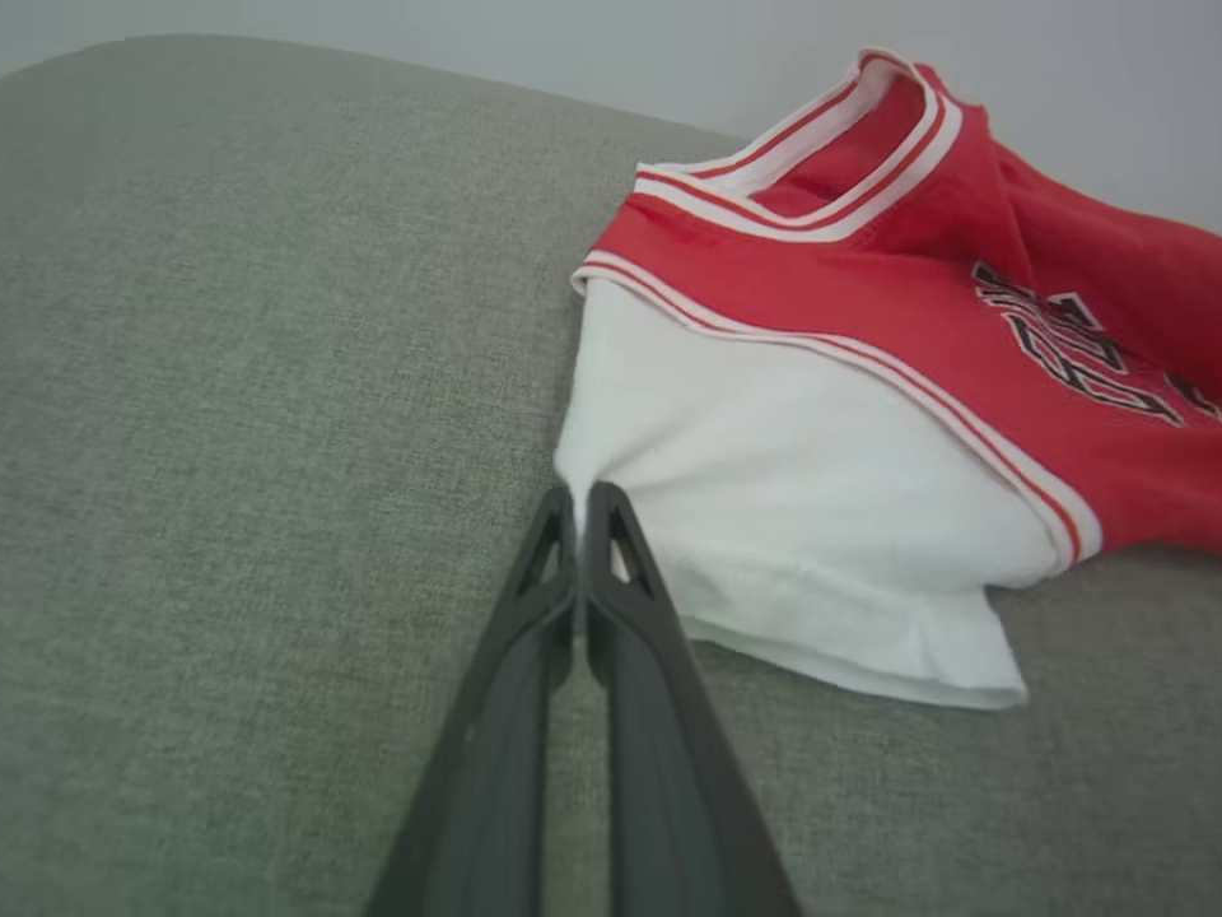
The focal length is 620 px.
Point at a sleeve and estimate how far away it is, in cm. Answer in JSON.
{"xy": [789, 508], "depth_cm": 14.0}
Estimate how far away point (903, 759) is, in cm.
11.7
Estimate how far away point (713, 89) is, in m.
0.50
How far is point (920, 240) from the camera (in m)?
0.22
